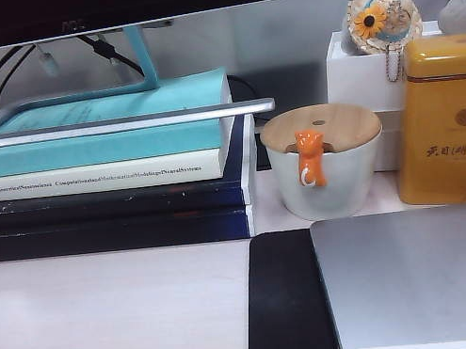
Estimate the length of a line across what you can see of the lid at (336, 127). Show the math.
Real size: about 10.1 cm
Opposite edges: (264, 127), (380, 127)
Apparent size = 380 - 264 = 116 px
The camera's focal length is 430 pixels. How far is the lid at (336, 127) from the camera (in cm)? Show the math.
Distance from the camera = focal length * real size / apparent size = 430 * 10.1 / 116 = 37.4 cm
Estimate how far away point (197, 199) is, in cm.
38.1
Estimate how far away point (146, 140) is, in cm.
39.5
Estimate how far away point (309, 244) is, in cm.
35.7
